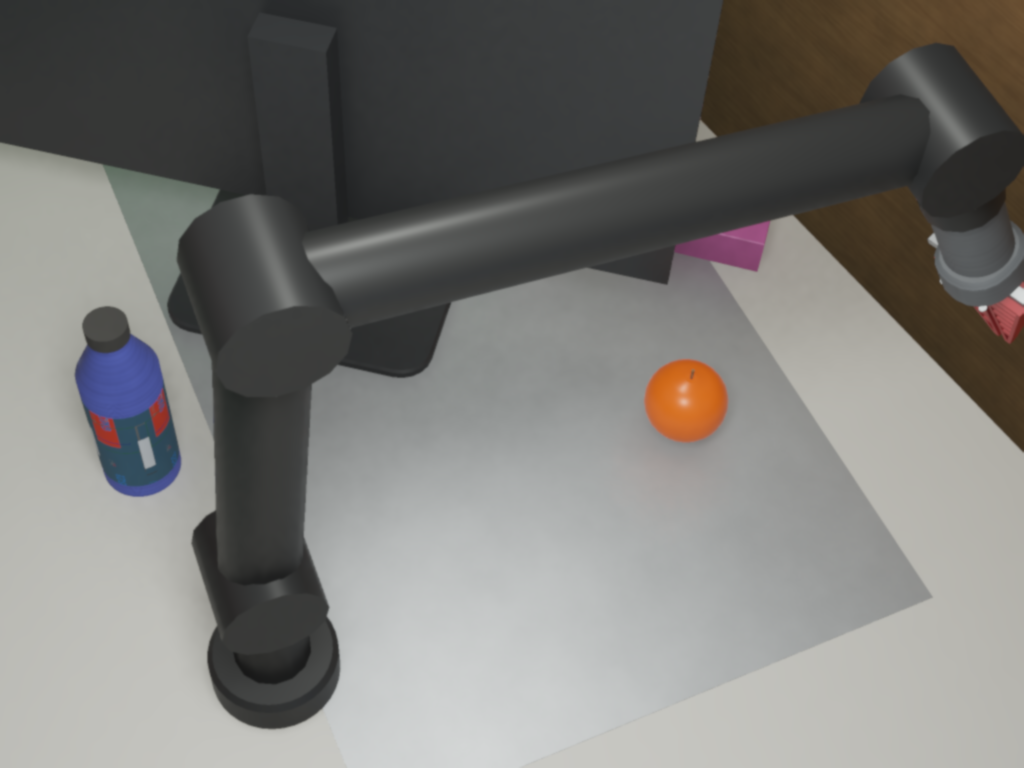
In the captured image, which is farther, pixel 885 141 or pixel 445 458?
pixel 445 458

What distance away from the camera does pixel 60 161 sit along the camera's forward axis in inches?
54.14

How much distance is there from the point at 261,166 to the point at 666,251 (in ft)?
1.034

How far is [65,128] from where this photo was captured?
48.59 inches

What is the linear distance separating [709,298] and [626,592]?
0.287m

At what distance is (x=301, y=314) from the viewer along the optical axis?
29.30 inches

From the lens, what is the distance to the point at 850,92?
1602 mm

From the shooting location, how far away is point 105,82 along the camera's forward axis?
3.874 feet

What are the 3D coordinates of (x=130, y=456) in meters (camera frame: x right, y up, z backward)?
(-0.273, -0.052, -1.139)

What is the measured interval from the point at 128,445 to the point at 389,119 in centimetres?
29.7

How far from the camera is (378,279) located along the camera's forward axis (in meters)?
0.776

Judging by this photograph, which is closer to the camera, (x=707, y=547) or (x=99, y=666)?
(x=99, y=666)

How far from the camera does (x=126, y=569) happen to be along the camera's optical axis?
3.766ft

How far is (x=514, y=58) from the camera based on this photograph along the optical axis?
106.5cm

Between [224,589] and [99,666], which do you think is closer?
[224,589]

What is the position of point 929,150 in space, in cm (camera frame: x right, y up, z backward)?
(23.1, 12.9, -87.9)

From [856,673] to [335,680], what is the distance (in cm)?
36.6
